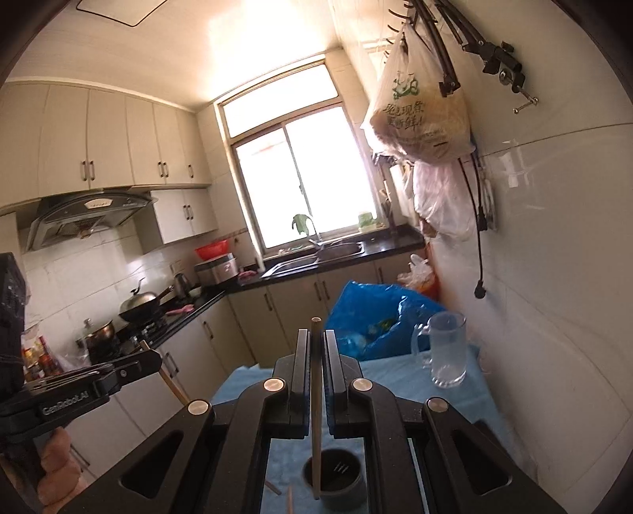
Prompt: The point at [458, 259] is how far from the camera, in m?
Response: 0.782 m

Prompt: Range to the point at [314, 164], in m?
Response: 1.968 m

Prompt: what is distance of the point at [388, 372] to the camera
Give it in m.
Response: 0.538 m

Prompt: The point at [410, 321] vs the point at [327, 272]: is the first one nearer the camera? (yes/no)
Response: yes

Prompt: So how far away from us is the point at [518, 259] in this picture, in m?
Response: 0.360 m

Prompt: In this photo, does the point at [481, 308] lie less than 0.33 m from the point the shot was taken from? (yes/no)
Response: no

